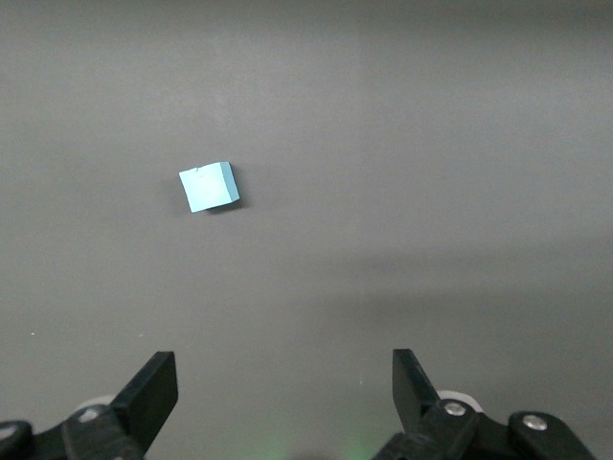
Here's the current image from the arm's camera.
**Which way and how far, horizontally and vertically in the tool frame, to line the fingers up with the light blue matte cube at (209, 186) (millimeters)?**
To center the light blue matte cube at (209, 186) on the tool axis, the gripper moves 132 millimeters to the left and 98 millimeters up.

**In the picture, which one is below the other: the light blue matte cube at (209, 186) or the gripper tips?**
In the picture, the gripper tips are below the light blue matte cube at (209, 186).

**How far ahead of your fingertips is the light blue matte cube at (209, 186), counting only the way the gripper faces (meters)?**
The remaining forward travel before the fingers are even with the light blue matte cube at (209, 186) is 0.369 meters.

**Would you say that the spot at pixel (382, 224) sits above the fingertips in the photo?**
Yes.

